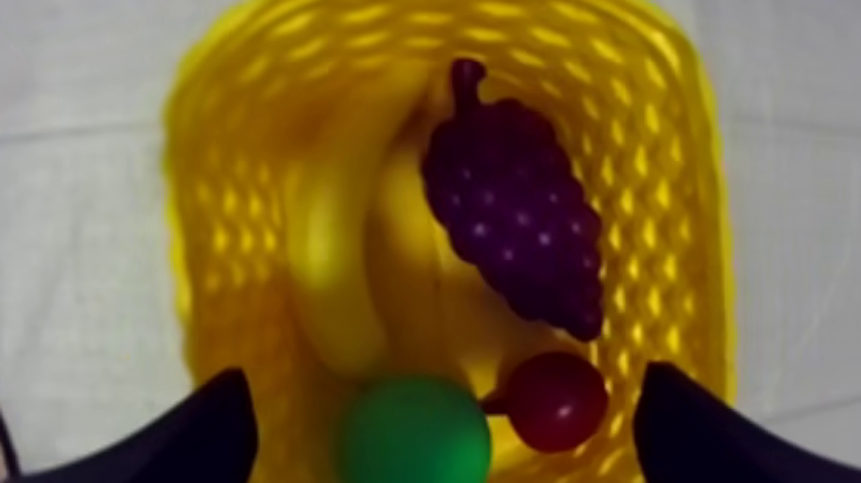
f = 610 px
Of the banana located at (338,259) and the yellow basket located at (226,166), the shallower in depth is the yellow basket.
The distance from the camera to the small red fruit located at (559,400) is 0.244 m.
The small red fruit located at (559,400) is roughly 0.045 m across.
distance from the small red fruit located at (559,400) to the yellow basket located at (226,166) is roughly 0.158 m
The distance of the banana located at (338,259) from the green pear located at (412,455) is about 0.080 m.
